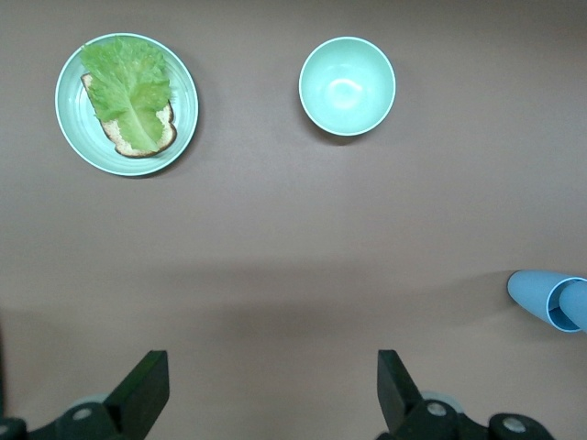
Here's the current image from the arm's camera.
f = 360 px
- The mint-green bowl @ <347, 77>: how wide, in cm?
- The mint-green bowl @ <347, 77> is approximately 13.3 centimetres in width.
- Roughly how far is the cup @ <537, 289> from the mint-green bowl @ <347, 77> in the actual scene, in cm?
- The 3D distance between the cup @ <537, 289> and the mint-green bowl @ <347, 77> comes to 41.6 centimetres.
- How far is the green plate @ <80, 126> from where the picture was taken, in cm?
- From where the picture was taken, the green plate @ <80, 126> is about 50.9 centimetres away.
